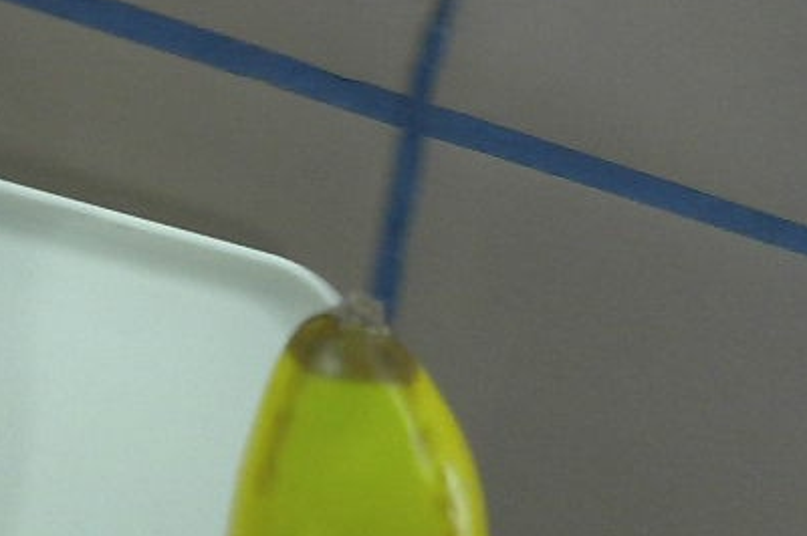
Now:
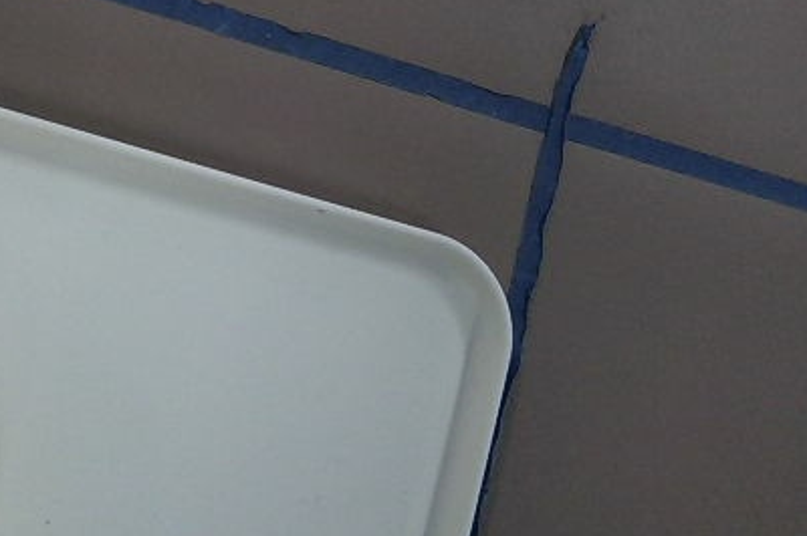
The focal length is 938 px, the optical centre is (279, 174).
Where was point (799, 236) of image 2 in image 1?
[682, 242]
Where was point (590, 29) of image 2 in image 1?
[450, 1]
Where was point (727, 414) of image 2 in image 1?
[602, 450]
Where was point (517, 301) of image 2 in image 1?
hidden
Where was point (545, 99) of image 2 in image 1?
[401, 86]
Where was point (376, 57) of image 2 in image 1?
[191, 29]
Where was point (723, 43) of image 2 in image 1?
[601, 19]
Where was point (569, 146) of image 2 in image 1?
[430, 143]
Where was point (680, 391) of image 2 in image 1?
[552, 428]
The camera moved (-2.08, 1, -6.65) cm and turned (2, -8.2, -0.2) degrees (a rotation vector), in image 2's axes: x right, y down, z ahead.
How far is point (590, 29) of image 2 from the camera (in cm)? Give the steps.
Match in image 1: (450, 1)
Lens distortion: small
Corrected for the turn = (450, 1) rotated by (-2, 8.2, 0.2) degrees = (593, 30)
Shift in x = 593 − 590 = 3 px, too small to triangulate
Estimated depth ≈ 34.4 cm
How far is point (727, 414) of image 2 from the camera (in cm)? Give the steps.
Match in image 1: (602, 450)
Lens distortion: small
Corrected for the turn = (602, 450) rotated by (-2, 8.2, 0.2) degrees = (765, 506)
Shift in y = 506 − 414 = 92 px
Pixels from centre = 506 − 174 = 332 px
Depth = (focal length × move down − pixels from centre × move ahead) / shift = (938 × 1 − 332 × (-6.65)) / 92 = (938 − (-2207.8)) / 92 = 3145.8 / 92 = 34.2 cm
